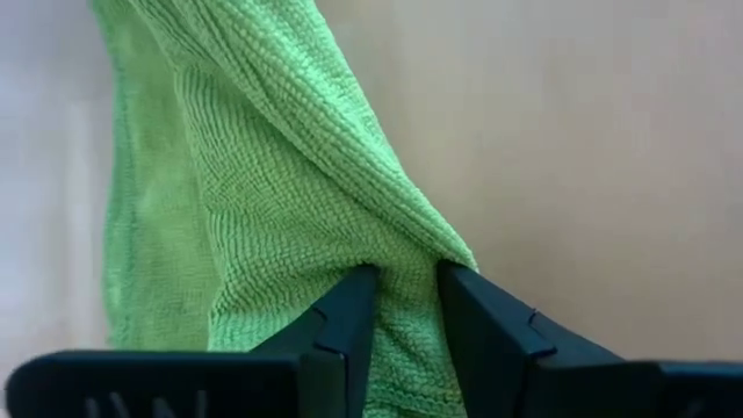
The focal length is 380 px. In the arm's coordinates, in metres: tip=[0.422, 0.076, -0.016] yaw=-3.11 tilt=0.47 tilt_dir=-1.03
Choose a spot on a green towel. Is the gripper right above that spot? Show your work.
Green towel: at (405, 279)
Where the gripper would land: (409, 278)
Offset right in the image ≈ 0.001 m
Offset up in the image ≈ 0.001 m
Image right, in the arm's axes = (cos(yaw), sin(yaw)) = (cos(-3.11), sin(-3.11)) = (-1.000, -0.032)
Image up, in the arm's axes = (-sin(yaw), cos(yaw)) = (0.032, -1.000)
Move = offset right × image right + offset up × image up = 0.001 × (-1.000, -0.032) + 0.001 × (0.032, -1.000) = (-0.001, -0.001) m
Target = tip + move = (0.422, 0.076) + (-0.001, -0.001) = (0.421, 0.075) m
Distance to move = √((-0.001)² + (-0.001)²) = 0.001 m
Lined up (within 0.02 m)? 0.001 < 0.02, so yes
